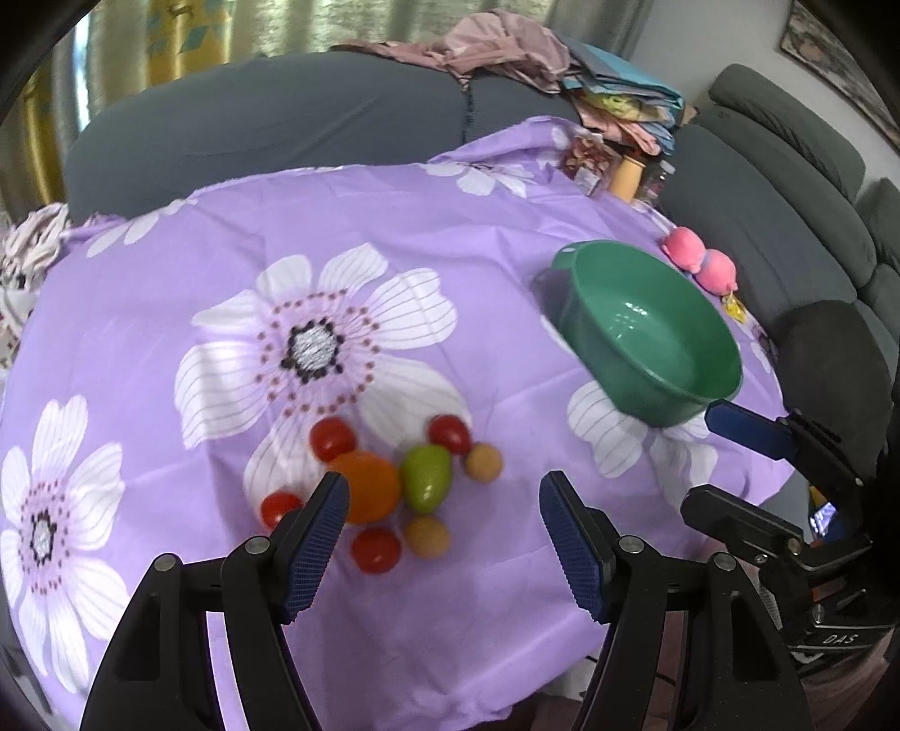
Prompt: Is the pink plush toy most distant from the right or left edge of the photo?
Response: Left.

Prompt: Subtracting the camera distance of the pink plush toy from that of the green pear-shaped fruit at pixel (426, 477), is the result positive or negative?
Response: Negative.

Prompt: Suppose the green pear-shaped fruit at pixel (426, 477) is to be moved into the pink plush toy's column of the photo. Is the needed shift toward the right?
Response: Yes.

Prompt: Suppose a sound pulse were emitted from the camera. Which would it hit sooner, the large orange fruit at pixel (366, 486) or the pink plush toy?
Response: The large orange fruit.

